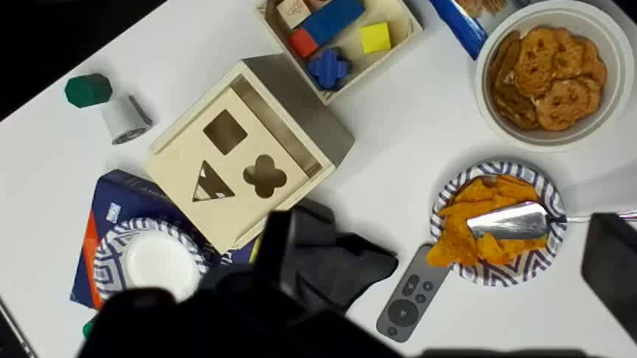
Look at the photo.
how far away is the remote control at pixel column 404, row 308 from the camera in this shot
Reply in plain English.

Roughly 70.2cm.

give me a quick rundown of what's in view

A white table seen from above, with a wooden shape sorter box and a wooden tray of coloured blocks near the top. Snacks in a bowl and on a patterned paper plate are on the right, with a grey remote nearby. On the left there's a stacked patterned paper plate or bowl on a dark blue and orange item, and dark gripper parts block some of the bottom.

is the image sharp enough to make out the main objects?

Yes, the tabletop items are fairly clear, though the dark parts at the bottom are blurry.

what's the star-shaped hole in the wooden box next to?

No star hole, they're square, triangle and clover-shaped.

